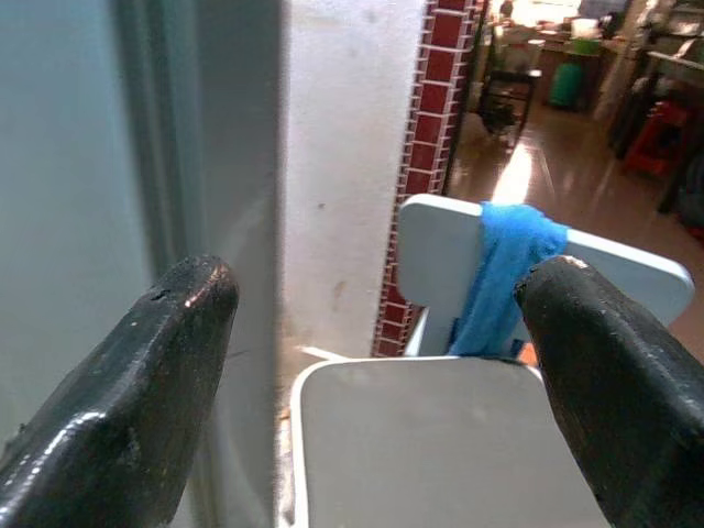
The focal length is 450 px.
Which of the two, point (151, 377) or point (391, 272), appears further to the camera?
point (391, 272)

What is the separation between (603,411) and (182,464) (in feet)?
0.23

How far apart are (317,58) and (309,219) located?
30.5 cm

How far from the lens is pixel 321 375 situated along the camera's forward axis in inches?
22.61

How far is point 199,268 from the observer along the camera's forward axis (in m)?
0.09

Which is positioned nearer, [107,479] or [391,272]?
[107,479]

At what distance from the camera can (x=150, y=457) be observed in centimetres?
6.3

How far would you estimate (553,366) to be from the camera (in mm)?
88

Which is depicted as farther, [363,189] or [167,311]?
[363,189]

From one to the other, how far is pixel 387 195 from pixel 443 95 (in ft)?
0.68

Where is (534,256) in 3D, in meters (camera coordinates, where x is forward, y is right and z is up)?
(0.542, 0.224, 0.003)

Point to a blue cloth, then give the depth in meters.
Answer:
(499, 282), 0.566 meters

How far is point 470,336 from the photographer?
24.50 inches

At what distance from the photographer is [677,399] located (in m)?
0.06

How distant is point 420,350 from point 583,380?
0.70 metres

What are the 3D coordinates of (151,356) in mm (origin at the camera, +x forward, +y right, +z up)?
(65, -30, -14)

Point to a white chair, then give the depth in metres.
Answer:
(439, 441), 0.503 metres

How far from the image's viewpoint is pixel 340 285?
37.99 inches

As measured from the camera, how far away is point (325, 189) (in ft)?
2.86
